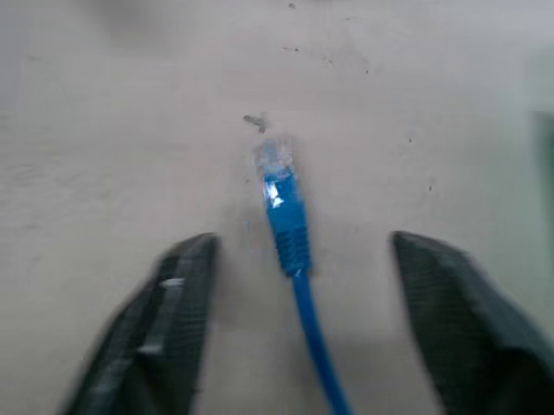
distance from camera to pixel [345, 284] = 10.5 centimetres
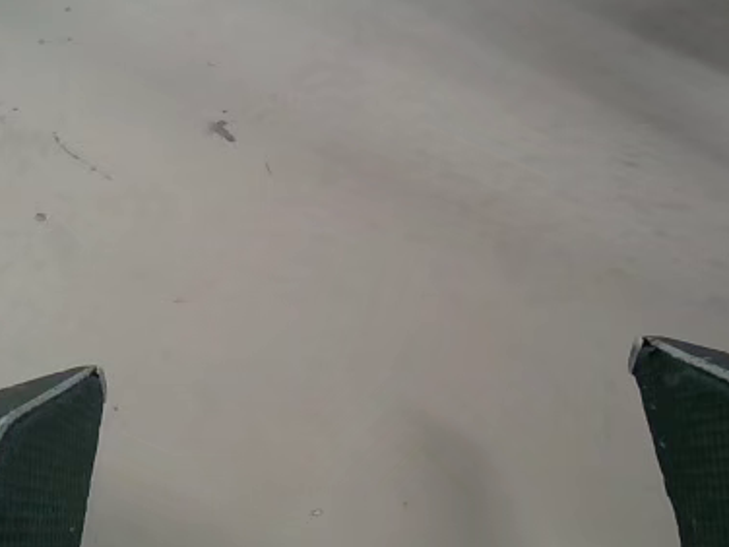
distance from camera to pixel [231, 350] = 13.5 centimetres
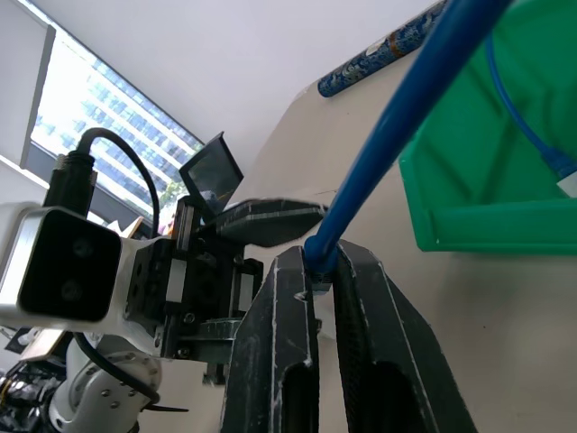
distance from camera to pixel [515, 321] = 18.5 centimetres
